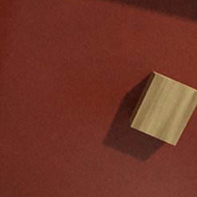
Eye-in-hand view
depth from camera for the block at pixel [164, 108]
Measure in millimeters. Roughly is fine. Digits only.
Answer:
269
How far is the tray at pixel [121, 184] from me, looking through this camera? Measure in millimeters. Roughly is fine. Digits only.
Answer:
304
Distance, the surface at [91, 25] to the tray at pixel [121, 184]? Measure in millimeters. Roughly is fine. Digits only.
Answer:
131
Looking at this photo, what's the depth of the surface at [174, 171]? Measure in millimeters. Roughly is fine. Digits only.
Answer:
300
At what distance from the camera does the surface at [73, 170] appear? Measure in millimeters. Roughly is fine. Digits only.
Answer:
303
